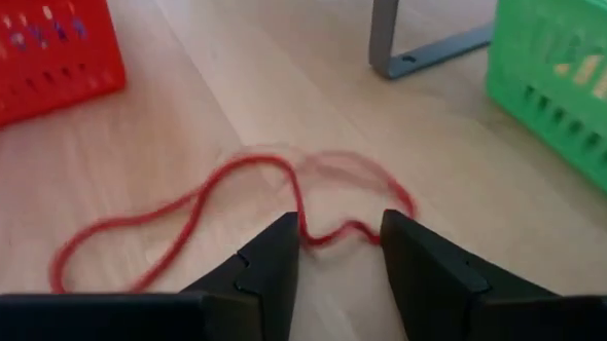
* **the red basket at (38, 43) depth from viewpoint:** 133 mm.
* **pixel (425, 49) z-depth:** 164 mm.
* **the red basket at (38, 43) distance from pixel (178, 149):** 73 mm.
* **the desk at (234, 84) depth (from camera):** 155 mm.
